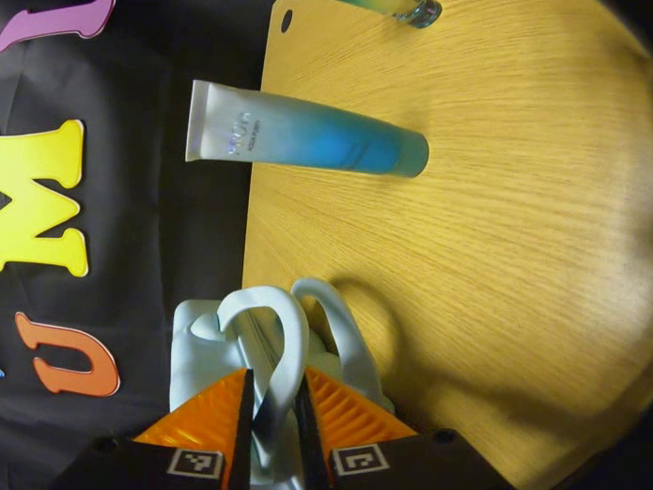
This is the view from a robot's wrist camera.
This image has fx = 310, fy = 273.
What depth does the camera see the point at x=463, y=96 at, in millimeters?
125 millimeters
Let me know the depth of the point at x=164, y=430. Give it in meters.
0.068 meters
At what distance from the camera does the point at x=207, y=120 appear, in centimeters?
10.1 centimeters
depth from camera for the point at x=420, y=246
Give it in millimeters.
163 millimeters
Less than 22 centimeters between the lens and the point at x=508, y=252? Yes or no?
Yes
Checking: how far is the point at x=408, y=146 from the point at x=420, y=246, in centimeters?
6.2 centimeters
